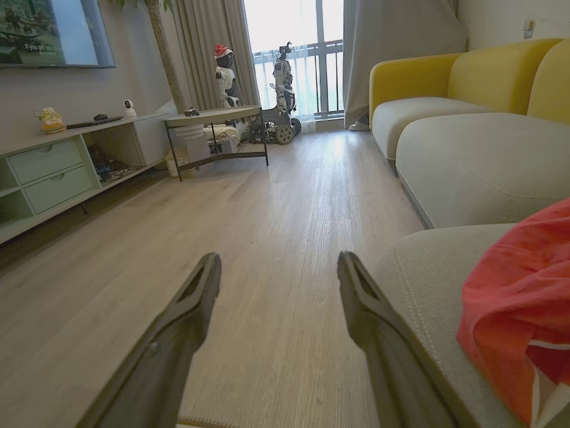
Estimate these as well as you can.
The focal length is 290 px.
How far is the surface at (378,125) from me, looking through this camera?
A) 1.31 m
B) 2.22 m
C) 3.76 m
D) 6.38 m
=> B
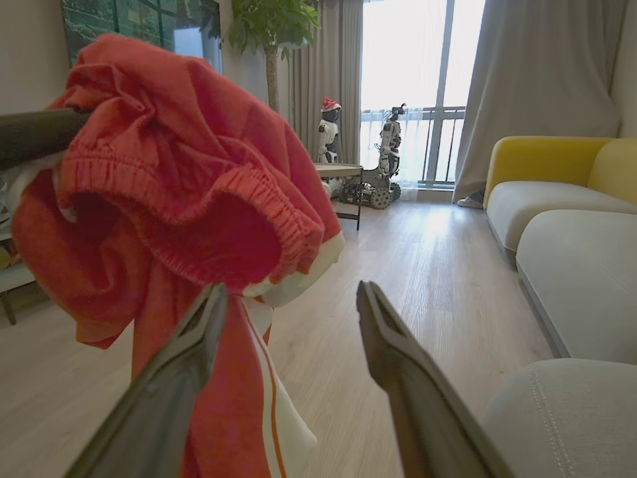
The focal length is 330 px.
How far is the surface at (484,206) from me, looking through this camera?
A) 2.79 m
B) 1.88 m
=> A
